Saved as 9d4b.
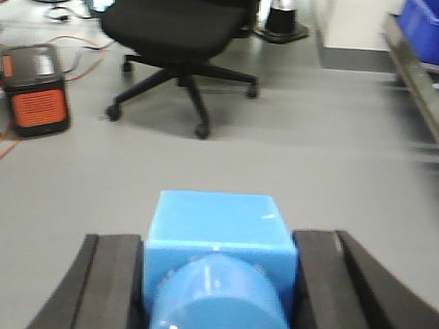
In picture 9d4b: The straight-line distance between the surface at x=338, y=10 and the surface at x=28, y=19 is 1.62 metres.
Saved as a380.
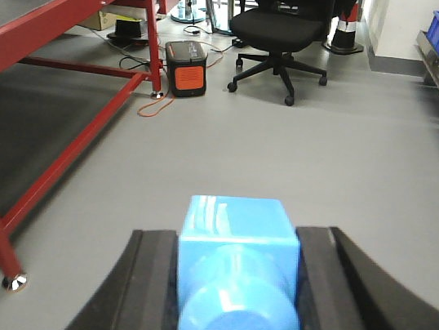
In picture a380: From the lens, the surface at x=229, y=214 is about 0.11 metres away.
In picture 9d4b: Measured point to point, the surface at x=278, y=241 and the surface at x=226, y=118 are 1.99 metres apart.
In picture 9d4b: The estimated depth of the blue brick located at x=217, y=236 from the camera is 0.10 metres.
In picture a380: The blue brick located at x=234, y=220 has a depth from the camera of 0.10 metres.
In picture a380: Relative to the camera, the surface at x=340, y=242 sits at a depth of 0.10 metres.
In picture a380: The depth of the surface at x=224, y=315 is 0.08 metres.
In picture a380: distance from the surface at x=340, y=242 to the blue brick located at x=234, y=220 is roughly 0.03 metres
